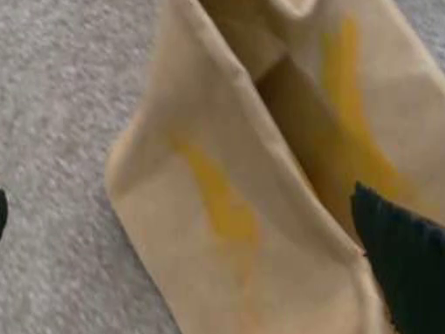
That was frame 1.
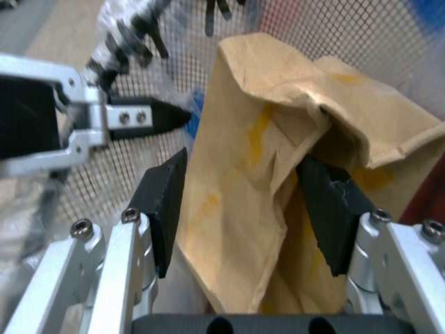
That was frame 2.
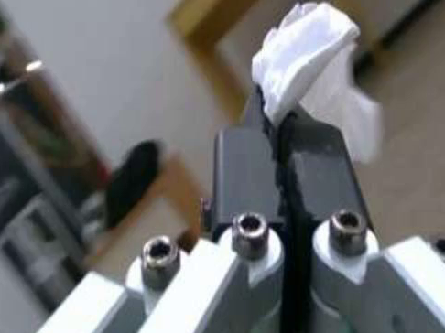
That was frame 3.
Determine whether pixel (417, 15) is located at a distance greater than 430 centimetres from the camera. No
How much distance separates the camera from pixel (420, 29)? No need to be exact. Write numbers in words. Two hundred four centimetres
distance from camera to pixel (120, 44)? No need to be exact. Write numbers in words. Two hundred forty centimetres
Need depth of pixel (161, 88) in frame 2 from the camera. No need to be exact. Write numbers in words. Sixteen centimetres
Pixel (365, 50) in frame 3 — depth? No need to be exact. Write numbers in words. Two hundred seventeen centimetres
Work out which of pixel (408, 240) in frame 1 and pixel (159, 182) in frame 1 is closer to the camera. Pixel (408, 240) in frame 1
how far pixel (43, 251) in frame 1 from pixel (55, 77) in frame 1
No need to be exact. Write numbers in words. Six centimetres
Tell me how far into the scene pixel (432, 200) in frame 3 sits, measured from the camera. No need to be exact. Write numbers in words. One hundred twenty-two centimetres
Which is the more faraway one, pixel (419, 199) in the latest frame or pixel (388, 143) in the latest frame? Pixel (388, 143) in the latest frame
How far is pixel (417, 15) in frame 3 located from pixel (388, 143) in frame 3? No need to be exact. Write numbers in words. Eighty-one centimetres
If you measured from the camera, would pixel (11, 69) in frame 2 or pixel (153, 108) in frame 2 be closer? Pixel (11, 69) in frame 2
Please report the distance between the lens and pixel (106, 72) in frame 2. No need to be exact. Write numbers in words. Thirteen centimetres
